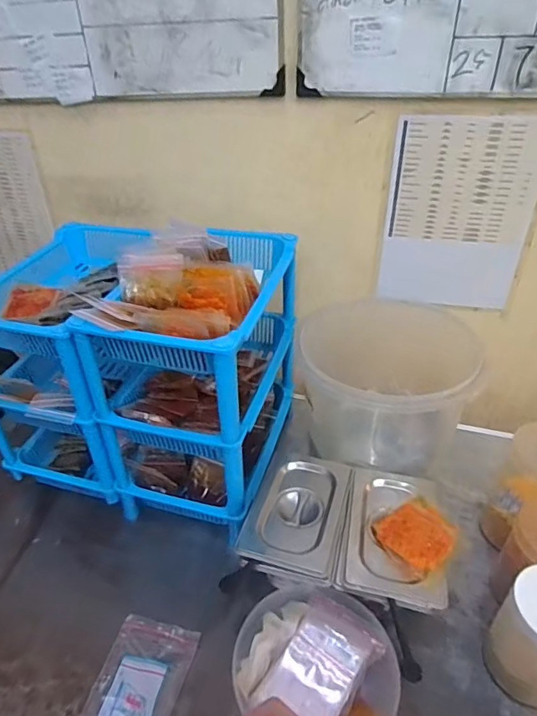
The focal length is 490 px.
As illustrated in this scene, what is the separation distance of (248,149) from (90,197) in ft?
1.063

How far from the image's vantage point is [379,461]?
722 mm

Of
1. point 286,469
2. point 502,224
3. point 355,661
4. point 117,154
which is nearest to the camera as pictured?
point 355,661

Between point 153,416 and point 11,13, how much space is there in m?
0.646

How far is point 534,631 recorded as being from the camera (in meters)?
0.489

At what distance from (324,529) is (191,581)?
193mm

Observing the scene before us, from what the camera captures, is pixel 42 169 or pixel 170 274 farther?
pixel 42 169

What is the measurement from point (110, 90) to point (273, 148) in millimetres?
271

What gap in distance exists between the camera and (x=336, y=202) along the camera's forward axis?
80.0 centimetres

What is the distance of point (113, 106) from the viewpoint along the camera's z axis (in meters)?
0.798

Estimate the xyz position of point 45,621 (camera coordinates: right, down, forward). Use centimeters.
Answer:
(-27.7, 32.6, 59.7)

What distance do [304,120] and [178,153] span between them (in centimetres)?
21.6

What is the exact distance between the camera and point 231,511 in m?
0.655

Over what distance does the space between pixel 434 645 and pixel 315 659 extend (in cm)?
15.7

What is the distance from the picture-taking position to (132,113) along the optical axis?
2.633 ft

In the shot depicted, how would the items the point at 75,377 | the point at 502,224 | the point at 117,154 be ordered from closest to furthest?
1. the point at 75,377
2. the point at 502,224
3. the point at 117,154

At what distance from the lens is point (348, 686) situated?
0.509 meters

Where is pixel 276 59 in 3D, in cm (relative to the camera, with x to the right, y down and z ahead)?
(1.0, -41.3, 69.3)

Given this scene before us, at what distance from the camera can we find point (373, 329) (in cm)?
87.6

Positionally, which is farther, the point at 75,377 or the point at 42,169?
the point at 42,169

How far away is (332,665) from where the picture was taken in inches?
20.67

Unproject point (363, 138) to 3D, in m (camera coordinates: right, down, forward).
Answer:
(0.137, -0.322, 0.736)

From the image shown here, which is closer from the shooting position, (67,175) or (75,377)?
(75,377)
